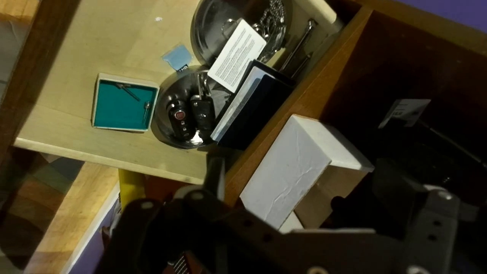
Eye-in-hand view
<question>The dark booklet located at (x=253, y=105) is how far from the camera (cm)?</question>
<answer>39.6</answer>
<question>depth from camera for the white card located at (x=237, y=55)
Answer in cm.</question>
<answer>37.8</answer>
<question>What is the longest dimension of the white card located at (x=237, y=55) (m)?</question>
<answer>0.085</answer>
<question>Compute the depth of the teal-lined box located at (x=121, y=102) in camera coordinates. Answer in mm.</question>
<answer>365</answer>
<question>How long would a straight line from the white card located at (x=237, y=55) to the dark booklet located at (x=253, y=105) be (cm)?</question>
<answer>7.1</answer>
